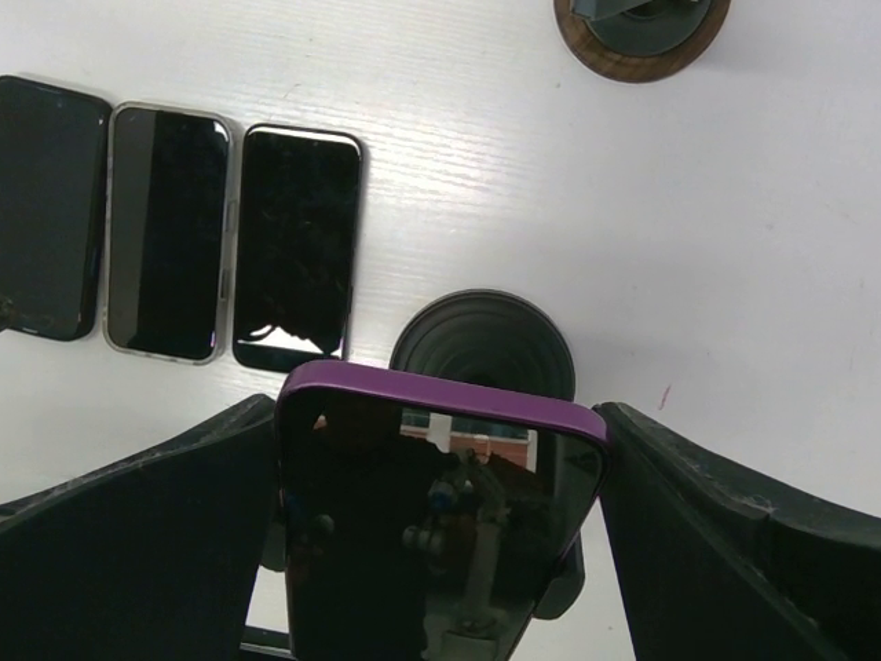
In the frame, which way do you look from the purple-edged phone near <443, 471> to find the black phone near <168, 143>: down or up?
Answer:
up
The purple-edged phone near <443, 471> is where the black phone near <168, 143> has to end up. Which way does it move, left or right?
Answer:
right
quick depth q: does the black phone near <168, 143> need to go farther from the cam or closer to the cam to get to the purple-edged phone near <443, 471>?
Answer:
closer
